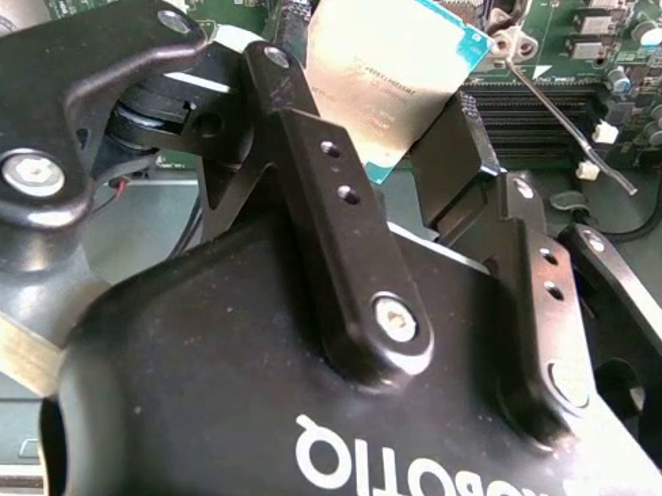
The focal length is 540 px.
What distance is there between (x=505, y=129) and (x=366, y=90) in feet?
0.435

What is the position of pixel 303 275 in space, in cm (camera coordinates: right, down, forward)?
(-0.4, 0.3, 6.8)

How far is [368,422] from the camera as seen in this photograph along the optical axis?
0.188ft

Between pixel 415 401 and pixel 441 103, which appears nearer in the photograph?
pixel 415 401

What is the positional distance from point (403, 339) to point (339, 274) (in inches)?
0.41

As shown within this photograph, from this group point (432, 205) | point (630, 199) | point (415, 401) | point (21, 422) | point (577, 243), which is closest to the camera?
point (415, 401)

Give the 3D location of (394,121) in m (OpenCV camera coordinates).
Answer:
(0.016, -0.032, 0.137)

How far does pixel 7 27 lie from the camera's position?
8.71 inches

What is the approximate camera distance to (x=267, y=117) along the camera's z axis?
0.288ft

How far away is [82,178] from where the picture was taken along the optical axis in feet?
0.200

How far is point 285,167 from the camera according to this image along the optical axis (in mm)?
79

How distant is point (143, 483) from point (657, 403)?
3.19 inches

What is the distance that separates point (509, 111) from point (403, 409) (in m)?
0.206

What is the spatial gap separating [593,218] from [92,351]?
239mm

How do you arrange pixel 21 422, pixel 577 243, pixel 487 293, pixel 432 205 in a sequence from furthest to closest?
pixel 21 422
pixel 432 205
pixel 577 243
pixel 487 293

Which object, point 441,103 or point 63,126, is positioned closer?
point 63,126

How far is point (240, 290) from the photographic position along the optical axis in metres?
0.063

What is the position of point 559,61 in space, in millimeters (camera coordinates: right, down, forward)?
(94, -76, 221)

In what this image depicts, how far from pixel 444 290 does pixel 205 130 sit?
56mm

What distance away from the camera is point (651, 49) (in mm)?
216

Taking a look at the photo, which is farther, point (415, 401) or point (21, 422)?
point (21, 422)

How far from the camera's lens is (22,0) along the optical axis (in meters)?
0.215

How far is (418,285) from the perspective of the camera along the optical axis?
0.075 m
